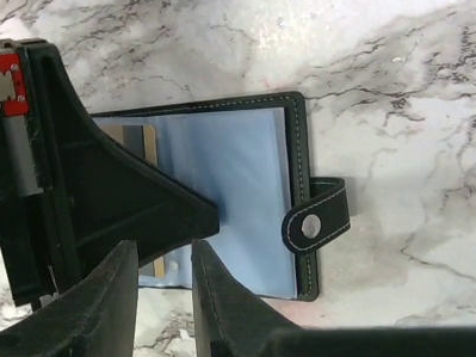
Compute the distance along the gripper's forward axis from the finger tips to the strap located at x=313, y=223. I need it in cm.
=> 3.2cm
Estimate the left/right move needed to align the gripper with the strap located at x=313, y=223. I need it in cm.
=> Right by 6.0cm
